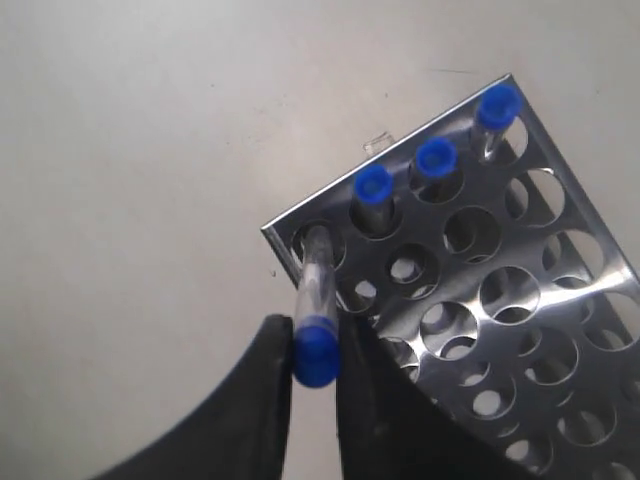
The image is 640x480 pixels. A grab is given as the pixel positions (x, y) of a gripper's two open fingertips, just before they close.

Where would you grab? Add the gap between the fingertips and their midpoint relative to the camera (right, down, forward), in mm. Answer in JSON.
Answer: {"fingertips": [[433, 145], [529, 106]], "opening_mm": 35, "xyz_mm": [57, -33, 174]}

